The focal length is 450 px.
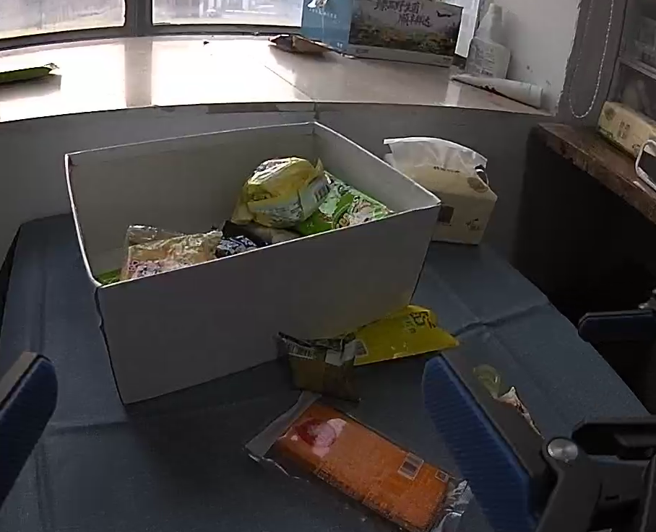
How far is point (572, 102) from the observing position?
2.519ft

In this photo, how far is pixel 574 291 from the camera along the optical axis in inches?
52.87

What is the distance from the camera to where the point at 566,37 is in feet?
2.32

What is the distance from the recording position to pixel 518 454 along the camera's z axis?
3.08 inches

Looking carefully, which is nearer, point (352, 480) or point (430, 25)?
point (352, 480)

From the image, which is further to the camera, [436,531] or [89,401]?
[89,401]

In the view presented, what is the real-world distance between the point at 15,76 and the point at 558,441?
0.71 metres

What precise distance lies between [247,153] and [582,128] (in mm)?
737

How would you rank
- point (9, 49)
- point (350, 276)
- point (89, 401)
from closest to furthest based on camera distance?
point (89, 401)
point (350, 276)
point (9, 49)

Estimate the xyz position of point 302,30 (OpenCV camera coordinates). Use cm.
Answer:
(-4.5, -57.2, 97.8)

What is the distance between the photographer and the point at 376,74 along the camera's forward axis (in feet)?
2.42

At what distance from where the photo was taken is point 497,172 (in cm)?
78.5

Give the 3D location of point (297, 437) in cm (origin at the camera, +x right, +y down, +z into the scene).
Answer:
(-1.8, 12.0, 29.6)

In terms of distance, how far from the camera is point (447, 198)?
0.52 meters

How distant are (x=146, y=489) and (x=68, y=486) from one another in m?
0.05

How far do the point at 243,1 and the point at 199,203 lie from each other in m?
0.73

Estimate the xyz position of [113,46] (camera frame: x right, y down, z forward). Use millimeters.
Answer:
(-405, -427, 711)

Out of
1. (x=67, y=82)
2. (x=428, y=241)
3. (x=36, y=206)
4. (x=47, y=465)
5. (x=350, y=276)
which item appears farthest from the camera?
(x=67, y=82)

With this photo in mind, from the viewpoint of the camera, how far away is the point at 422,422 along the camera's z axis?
0.34 metres

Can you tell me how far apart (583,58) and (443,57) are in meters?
0.35

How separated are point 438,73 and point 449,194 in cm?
48.9

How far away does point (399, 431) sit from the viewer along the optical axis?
1.091 feet

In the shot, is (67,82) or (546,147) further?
(546,147)
